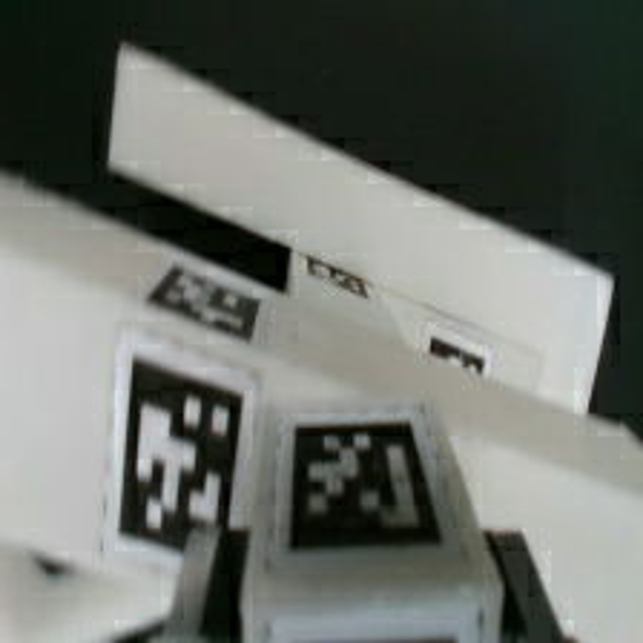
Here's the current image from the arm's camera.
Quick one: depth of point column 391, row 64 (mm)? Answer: About 174 mm.
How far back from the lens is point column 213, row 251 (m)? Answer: Around 0.178 m.
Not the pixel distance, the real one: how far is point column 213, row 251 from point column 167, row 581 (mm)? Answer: I'd say 97 mm.
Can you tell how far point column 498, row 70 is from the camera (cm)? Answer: The depth is 17.6 cm.
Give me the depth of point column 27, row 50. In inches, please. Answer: Roughly 6.5 in.
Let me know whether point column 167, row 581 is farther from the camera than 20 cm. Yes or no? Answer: No
